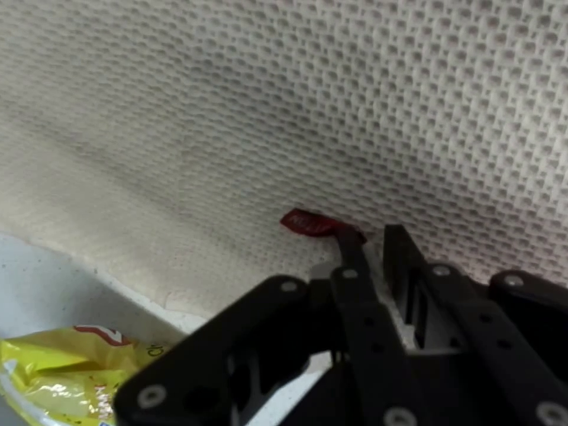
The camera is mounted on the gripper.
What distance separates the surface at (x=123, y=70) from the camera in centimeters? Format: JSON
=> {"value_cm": 18.1}
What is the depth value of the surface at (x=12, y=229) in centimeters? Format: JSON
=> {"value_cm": 27.4}
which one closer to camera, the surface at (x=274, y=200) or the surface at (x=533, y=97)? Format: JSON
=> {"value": "surface at (x=533, y=97)"}
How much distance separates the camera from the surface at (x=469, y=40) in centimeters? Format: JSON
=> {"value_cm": 13.2}
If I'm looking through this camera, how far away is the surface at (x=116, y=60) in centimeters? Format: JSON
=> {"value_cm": 17.9}
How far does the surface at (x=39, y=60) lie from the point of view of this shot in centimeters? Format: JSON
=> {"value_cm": 19.4}
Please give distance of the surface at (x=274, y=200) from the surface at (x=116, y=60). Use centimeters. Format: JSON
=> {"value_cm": 8.8}
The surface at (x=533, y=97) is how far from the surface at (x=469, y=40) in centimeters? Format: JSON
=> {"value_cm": 2.7}
